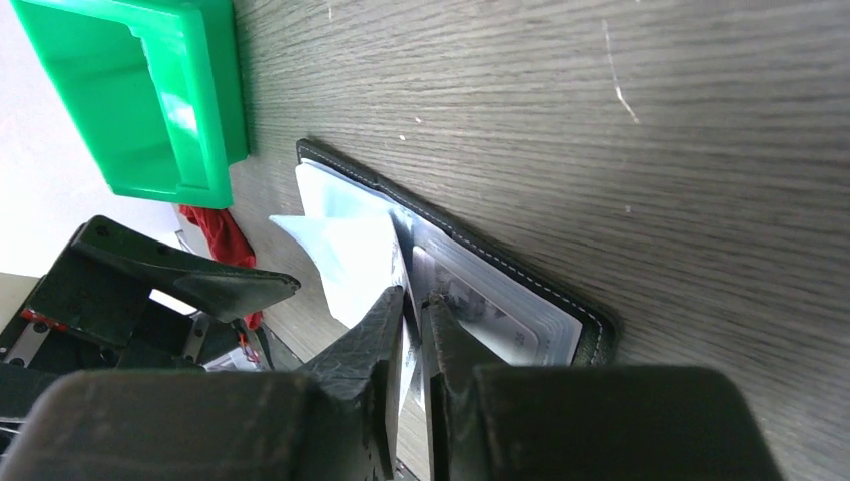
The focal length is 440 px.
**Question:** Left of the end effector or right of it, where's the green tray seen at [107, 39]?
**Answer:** In the photo, the green tray seen at [107, 39] is found to the left of the gripper.

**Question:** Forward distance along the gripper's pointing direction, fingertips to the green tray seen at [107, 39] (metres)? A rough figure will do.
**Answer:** The along-axis distance from the fingertips to the green tray seen at [107, 39] works out to 0.22 metres.

